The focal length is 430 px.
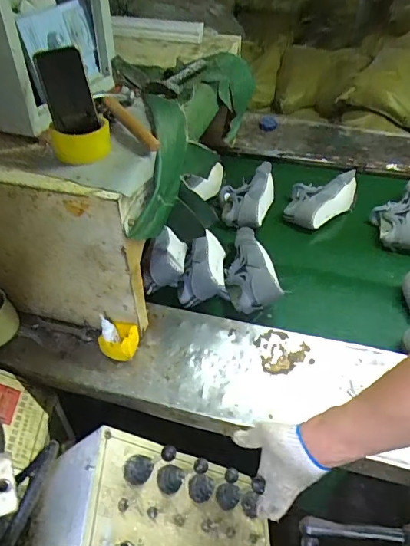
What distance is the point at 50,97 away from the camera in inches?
27.78

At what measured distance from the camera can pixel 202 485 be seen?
0.66 metres

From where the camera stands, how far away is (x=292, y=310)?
1006mm

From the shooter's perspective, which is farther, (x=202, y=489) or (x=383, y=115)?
(x=383, y=115)

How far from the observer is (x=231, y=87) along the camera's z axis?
3.668ft

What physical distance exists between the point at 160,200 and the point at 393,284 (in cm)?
64.0

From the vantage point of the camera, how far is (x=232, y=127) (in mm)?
1152

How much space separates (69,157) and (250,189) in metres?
0.61

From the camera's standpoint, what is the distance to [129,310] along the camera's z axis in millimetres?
818

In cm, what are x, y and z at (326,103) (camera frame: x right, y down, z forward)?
(66.5, -92.9, 234.0)

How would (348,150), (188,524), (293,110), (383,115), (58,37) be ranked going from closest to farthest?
(188,524)
(58,37)
(348,150)
(383,115)
(293,110)

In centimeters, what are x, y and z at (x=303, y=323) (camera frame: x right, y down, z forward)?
(23.4, 11.9, 101.6)

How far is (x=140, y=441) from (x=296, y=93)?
82.03 inches

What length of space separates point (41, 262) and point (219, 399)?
41.4 cm

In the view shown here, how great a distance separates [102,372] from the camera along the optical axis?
82.8 centimetres

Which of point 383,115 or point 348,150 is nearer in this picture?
point 348,150

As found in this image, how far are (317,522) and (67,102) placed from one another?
68.9 cm

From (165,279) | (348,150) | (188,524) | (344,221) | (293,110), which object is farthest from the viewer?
(293,110)

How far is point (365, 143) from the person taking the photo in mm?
1417

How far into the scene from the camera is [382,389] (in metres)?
0.50

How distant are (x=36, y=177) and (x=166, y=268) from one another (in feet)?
1.30

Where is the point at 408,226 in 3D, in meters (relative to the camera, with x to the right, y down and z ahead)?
(0.529, -0.121, 1.117)

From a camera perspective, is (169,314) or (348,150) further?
(348,150)
